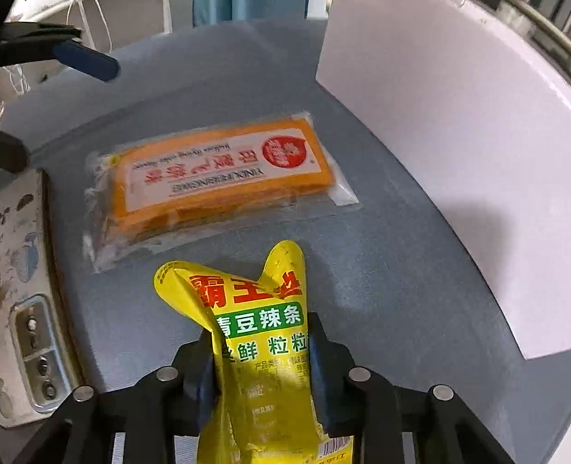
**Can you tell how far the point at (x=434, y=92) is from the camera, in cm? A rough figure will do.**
about 12 centimeters

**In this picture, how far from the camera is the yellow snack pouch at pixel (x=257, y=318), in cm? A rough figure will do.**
about 10 centimeters

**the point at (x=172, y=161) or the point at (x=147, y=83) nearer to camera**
the point at (x=172, y=161)

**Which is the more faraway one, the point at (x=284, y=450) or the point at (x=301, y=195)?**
the point at (x=301, y=195)

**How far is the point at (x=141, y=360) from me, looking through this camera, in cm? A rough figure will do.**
about 11 centimeters

